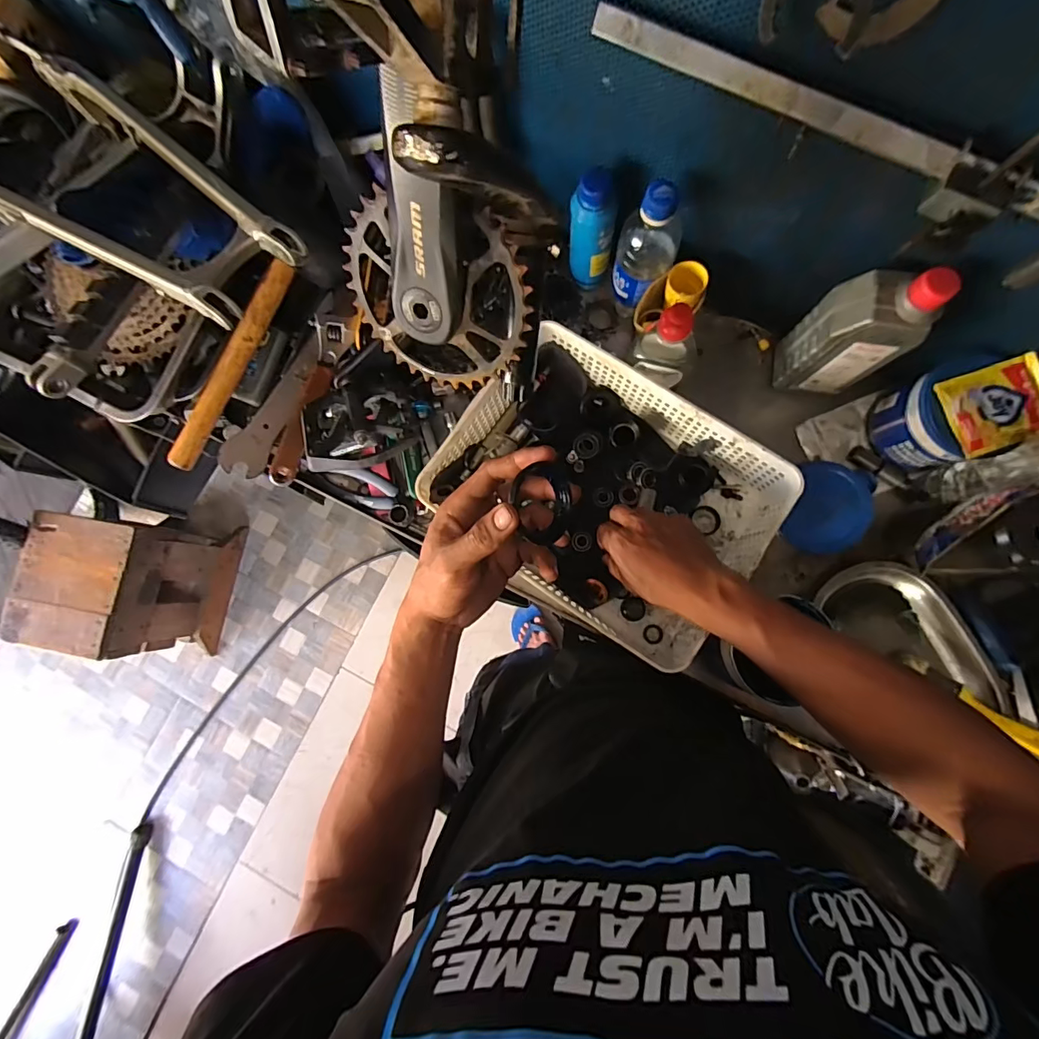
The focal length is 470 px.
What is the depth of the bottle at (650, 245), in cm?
49.9
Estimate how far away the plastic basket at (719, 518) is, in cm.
52.8
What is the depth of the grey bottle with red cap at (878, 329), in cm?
46.9
